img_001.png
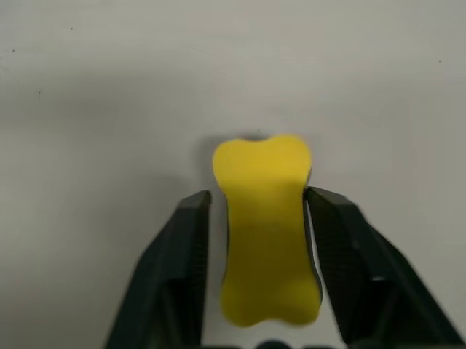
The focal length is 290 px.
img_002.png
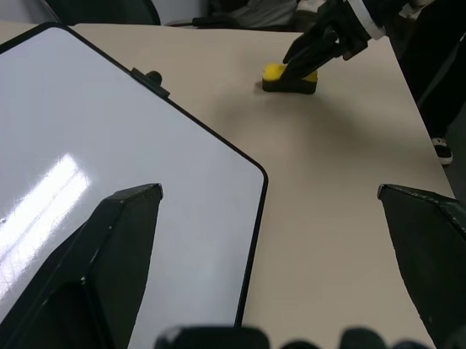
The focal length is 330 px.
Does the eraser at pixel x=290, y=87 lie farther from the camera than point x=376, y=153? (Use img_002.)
Yes.

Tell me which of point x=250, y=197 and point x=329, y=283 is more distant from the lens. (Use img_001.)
Point x=250, y=197.

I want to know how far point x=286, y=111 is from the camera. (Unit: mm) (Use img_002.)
379 mm.

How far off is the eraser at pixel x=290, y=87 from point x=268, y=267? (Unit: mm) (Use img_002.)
242 mm.

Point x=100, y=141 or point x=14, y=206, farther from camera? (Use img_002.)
Point x=100, y=141.

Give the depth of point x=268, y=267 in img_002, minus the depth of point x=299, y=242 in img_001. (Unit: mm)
146 mm.

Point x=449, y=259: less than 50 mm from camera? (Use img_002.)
No.

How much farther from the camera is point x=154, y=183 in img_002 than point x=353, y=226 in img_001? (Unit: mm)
30 mm.

